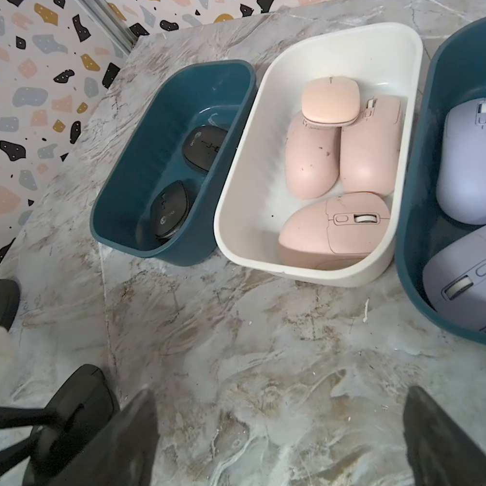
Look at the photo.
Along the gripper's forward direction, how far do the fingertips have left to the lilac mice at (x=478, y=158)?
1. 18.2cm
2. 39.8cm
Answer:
1.
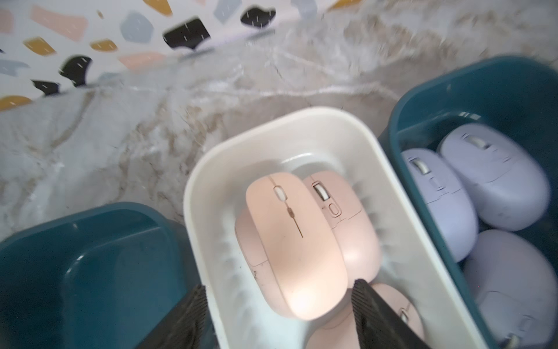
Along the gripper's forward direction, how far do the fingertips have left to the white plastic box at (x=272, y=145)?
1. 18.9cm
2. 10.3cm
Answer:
2.
